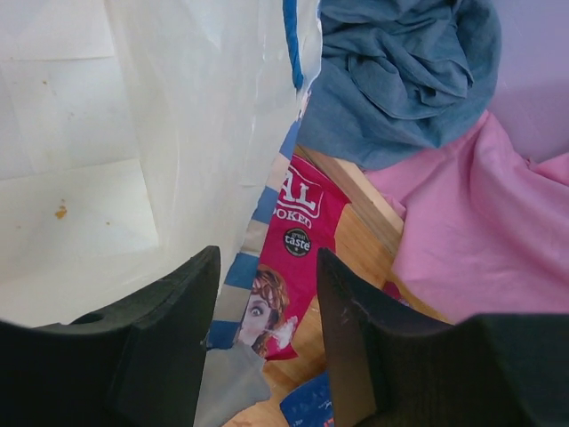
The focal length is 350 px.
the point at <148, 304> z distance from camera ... 85 millimetres.
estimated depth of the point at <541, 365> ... 30 millimetres.
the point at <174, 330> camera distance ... 86 millimetres.
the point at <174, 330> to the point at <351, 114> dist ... 365 millimetres.
